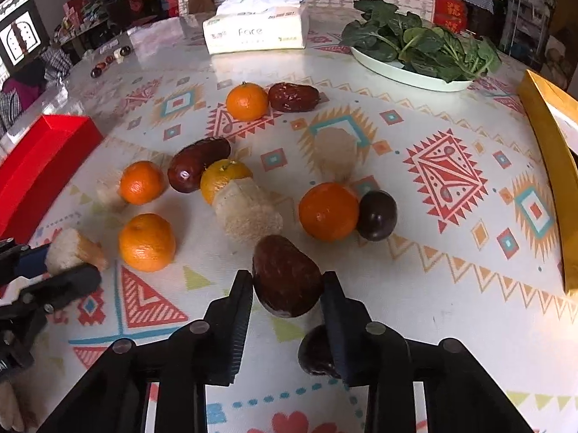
How far is the orange @ (328, 210) from me, looking through this camera? (Unit: centimeters) Round it. Leave out the unit.
13
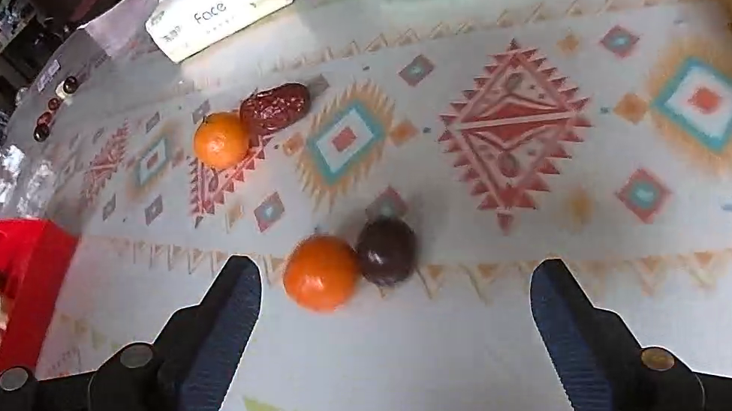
How far is the round dark fruit @ (388, 251) from me, looking through this camera? (Unit: centimeters) Round it. Leave out the unit.
17
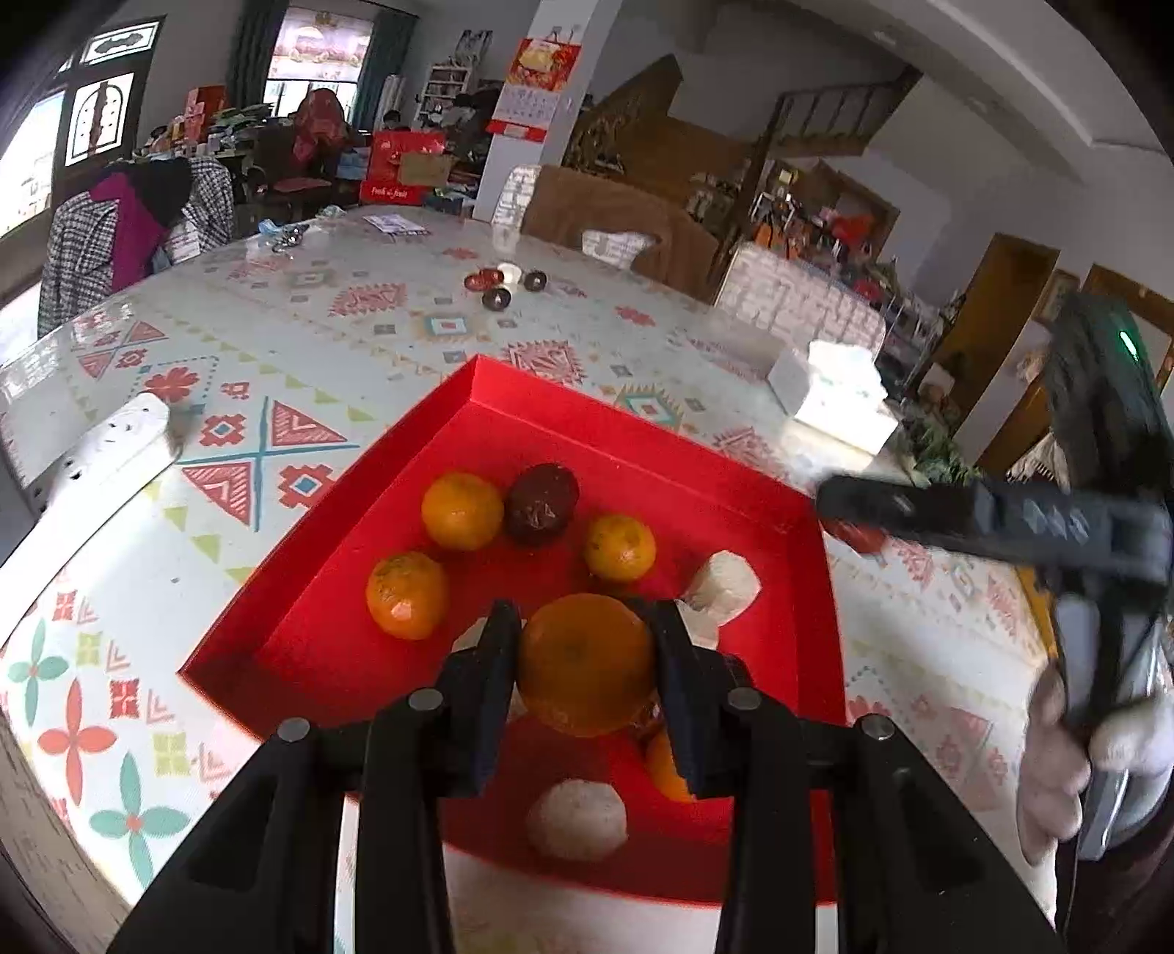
How far is the large orange @ (585, 664) from me, looking through this camera? (Unit: centimeters) Round it. Leave out the unit.
10
